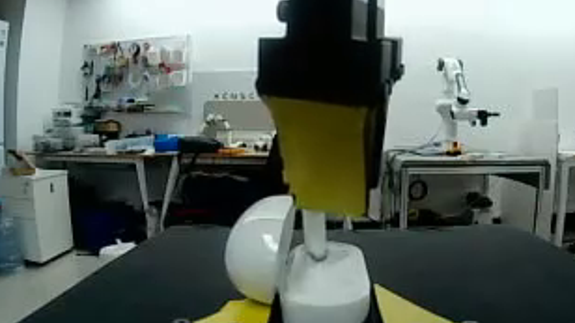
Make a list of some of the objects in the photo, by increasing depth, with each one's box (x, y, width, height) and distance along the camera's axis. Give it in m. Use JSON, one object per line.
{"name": "white workbench", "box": [385, 151, 168, 86], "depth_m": 2.307}
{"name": "blue box", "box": [153, 134, 26, 19], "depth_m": 2.761}

